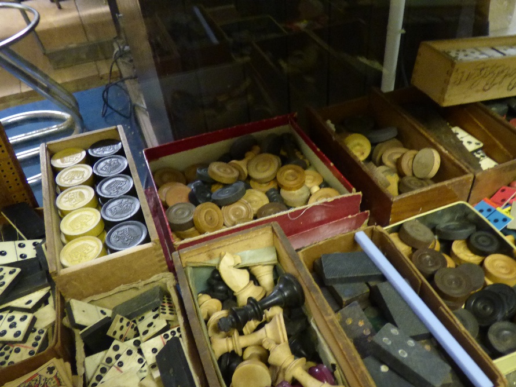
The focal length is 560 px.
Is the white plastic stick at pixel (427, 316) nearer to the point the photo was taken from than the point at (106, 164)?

yes

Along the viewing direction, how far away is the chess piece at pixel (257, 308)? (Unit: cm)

40.4 cm

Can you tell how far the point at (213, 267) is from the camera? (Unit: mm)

453 mm

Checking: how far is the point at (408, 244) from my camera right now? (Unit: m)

0.499 m

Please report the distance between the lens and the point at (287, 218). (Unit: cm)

48.1 cm

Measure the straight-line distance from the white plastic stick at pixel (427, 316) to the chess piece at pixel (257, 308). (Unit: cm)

12.5 cm

